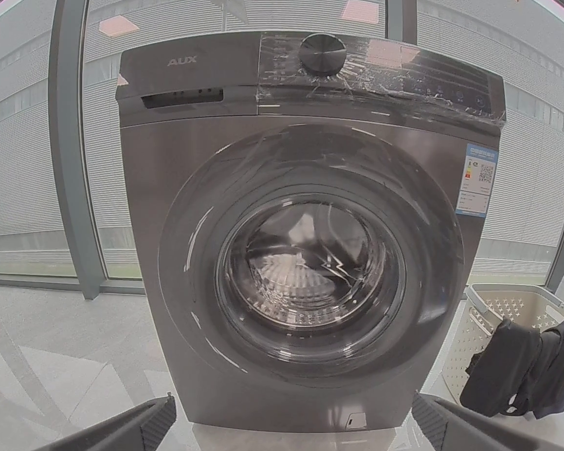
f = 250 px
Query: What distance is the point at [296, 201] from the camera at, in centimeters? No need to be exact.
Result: approximately 36 cm
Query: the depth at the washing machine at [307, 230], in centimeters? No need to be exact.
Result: approximately 39 cm
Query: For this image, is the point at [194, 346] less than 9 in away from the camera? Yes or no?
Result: no
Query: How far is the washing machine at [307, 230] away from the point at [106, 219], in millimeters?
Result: approximately 1231 mm
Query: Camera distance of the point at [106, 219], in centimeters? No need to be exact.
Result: approximately 117 cm
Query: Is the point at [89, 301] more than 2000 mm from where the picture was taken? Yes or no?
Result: no
